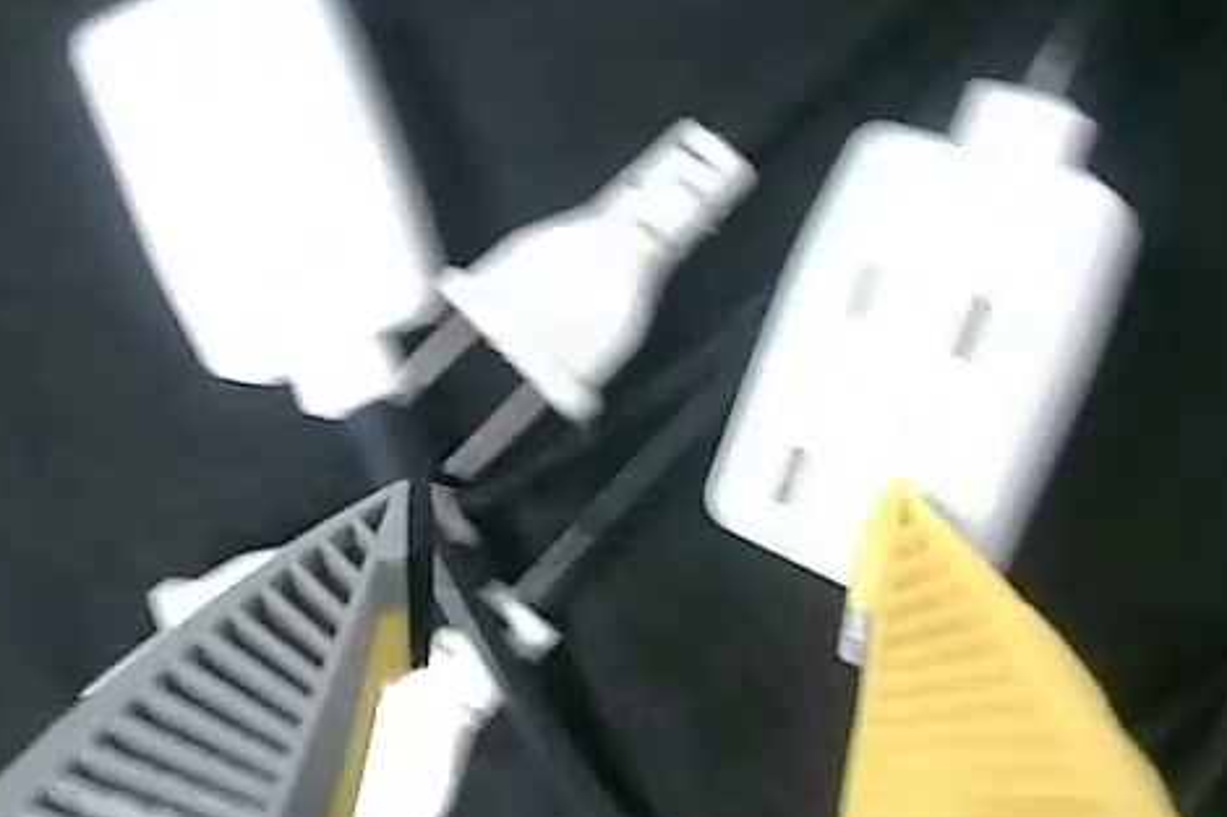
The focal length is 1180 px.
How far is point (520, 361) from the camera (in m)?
0.144
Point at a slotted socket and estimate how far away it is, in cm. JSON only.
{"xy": [930, 356], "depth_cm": 12.8}
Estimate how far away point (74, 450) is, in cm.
16.5
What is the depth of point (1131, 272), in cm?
14.4
